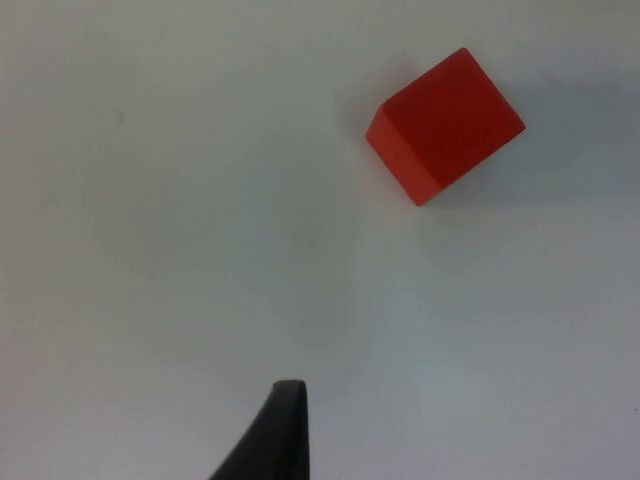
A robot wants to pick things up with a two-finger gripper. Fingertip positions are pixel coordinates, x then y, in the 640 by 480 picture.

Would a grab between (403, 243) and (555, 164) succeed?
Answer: No

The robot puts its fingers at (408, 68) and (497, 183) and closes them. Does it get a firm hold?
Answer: Yes

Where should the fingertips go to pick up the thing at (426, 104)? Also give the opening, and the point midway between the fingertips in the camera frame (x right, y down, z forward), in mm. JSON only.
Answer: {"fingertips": [[404, 84], [473, 187]], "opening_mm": 64, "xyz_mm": [58, -59, 313]}

